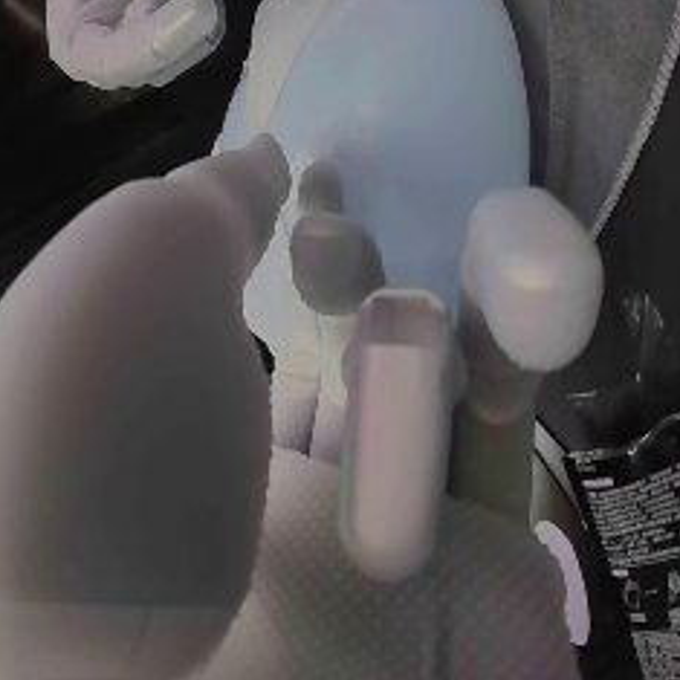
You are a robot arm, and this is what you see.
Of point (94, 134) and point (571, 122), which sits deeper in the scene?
point (94, 134)
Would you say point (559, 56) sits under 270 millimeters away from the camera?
yes
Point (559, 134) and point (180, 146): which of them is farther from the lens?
point (180, 146)
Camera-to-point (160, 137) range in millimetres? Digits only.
1139
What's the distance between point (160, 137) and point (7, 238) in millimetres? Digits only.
700
